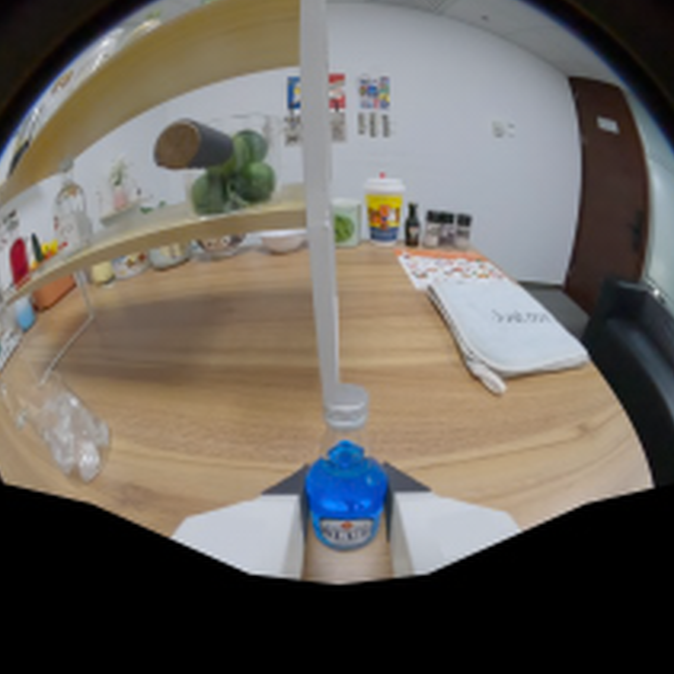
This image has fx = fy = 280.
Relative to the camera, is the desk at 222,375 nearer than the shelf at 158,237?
no
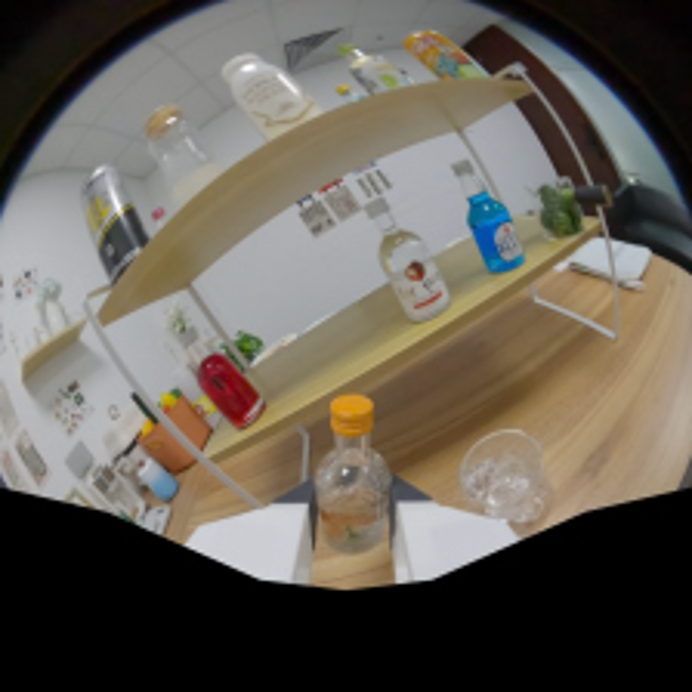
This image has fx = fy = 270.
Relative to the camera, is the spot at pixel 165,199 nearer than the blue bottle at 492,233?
no
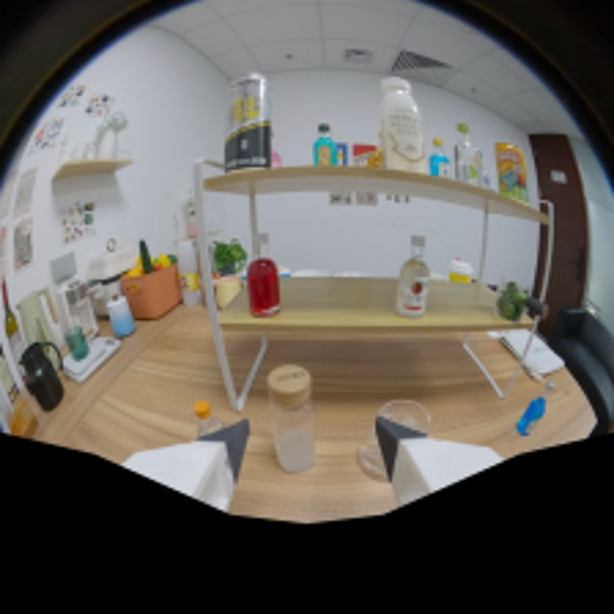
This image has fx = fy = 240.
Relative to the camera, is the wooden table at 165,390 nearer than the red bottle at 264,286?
no
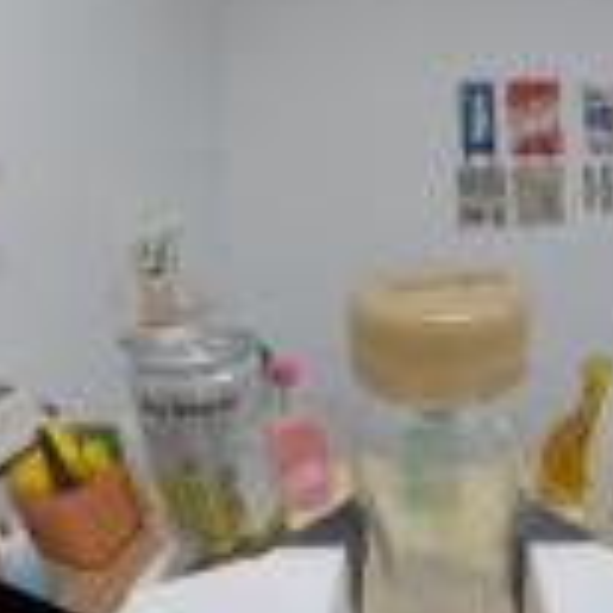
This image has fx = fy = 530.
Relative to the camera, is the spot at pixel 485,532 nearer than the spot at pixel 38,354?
yes
